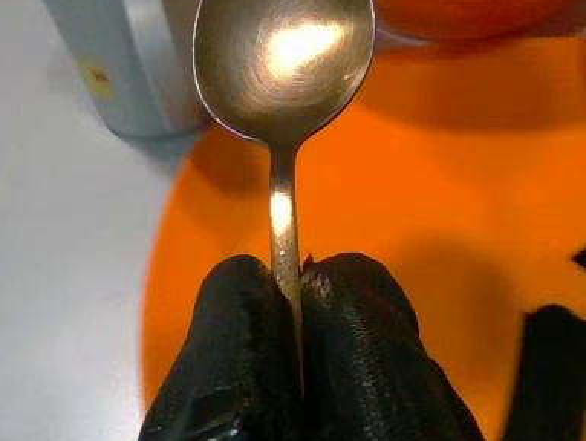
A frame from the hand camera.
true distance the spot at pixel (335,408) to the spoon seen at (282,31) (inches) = 3.4
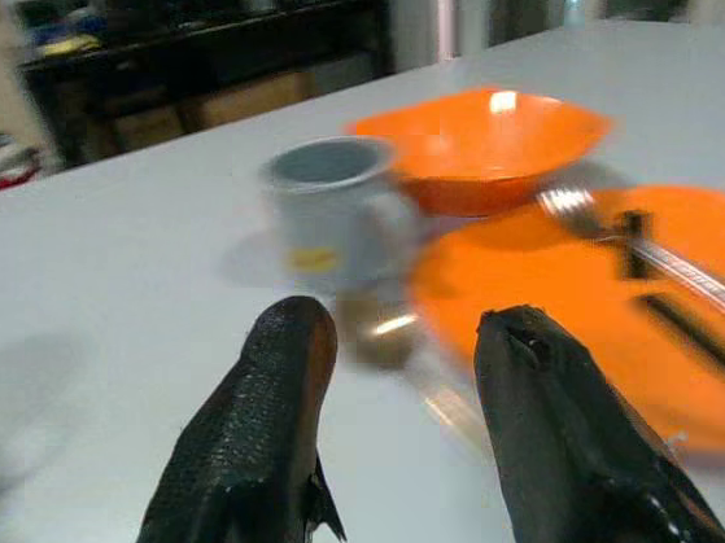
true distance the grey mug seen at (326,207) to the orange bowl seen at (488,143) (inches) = 8.6
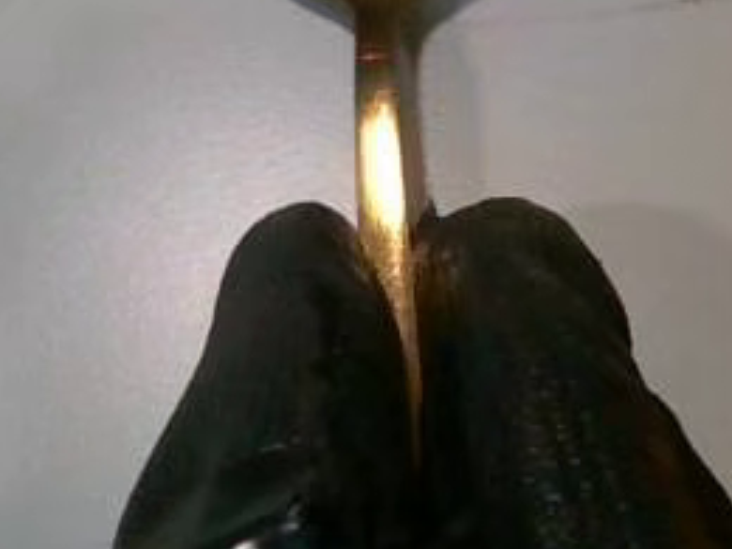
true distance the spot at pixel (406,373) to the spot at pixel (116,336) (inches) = 1.3
